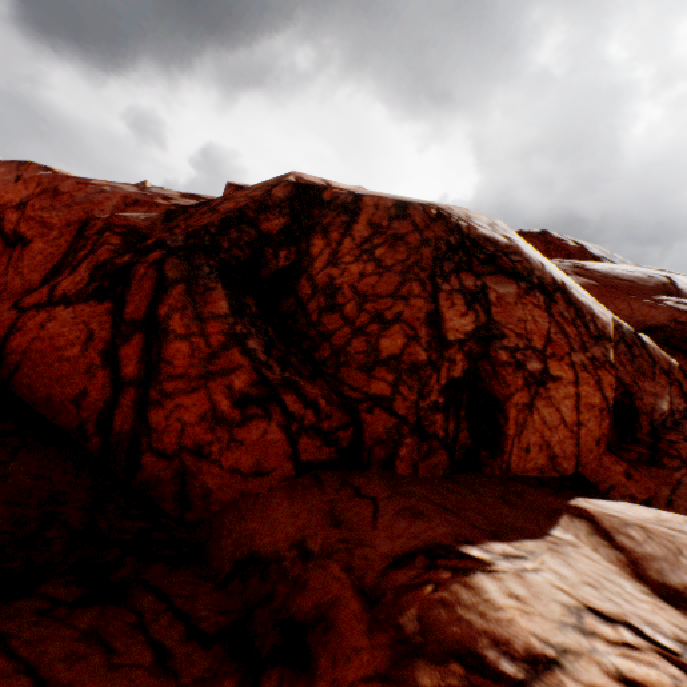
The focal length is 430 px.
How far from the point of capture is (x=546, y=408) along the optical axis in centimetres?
918

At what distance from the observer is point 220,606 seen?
19.8ft

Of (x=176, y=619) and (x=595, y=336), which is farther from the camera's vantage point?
(x=595, y=336)

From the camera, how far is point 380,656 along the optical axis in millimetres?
4737

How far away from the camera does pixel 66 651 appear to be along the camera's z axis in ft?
15.9

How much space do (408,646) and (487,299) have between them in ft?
20.3

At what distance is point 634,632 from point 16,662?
22.3 ft

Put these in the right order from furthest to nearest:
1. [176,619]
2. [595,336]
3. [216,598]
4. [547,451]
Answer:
1. [595,336]
2. [547,451]
3. [216,598]
4. [176,619]

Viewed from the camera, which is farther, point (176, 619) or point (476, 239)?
point (476, 239)

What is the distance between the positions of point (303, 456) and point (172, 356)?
3.06m

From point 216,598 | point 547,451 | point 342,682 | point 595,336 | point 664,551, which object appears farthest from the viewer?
point 595,336

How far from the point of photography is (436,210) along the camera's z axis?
31.6 ft

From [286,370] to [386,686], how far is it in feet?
16.2

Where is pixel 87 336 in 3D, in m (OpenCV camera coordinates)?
(-5.46, -0.16, 8.79)

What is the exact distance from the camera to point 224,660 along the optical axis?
5481 mm

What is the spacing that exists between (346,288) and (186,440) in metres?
4.27

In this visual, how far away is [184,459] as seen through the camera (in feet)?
25.2

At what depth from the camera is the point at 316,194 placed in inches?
387

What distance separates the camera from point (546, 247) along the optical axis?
76.4ft

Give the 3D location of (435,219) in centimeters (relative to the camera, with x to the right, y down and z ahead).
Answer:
(198, -273, 922)

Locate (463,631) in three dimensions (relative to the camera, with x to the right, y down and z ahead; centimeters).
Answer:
(128, 308, 495)

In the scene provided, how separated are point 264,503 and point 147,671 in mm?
2653

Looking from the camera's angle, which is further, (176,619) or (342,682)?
(176,619)
